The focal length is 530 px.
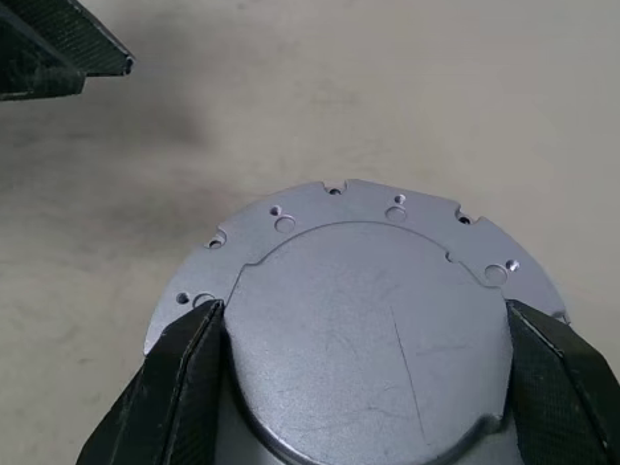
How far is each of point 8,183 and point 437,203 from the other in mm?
125

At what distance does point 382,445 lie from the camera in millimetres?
84

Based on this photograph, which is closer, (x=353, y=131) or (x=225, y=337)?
(x=225, y=337)

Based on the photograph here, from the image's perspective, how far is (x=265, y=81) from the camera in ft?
0.62

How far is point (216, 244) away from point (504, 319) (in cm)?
6.0

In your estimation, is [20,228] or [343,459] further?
[20,228]

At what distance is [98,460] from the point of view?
0.212 ft

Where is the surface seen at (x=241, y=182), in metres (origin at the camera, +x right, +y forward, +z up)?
(-0.021, 0.162, 0.016)

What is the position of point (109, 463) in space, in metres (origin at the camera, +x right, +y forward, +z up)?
(-0.025, 0.064, -0.029)

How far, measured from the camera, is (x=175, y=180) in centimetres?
15.9

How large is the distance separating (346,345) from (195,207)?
0.08 m

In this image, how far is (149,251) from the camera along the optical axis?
14.3 centimetres

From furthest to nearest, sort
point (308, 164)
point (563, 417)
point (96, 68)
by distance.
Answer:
point (308, 164) → point (96, 68) → point (563, 417)

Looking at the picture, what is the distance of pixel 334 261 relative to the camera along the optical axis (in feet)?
0.34

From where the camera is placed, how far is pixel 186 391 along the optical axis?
0.241ft

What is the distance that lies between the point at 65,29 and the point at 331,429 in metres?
0.10

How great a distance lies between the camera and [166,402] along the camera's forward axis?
0.231ft
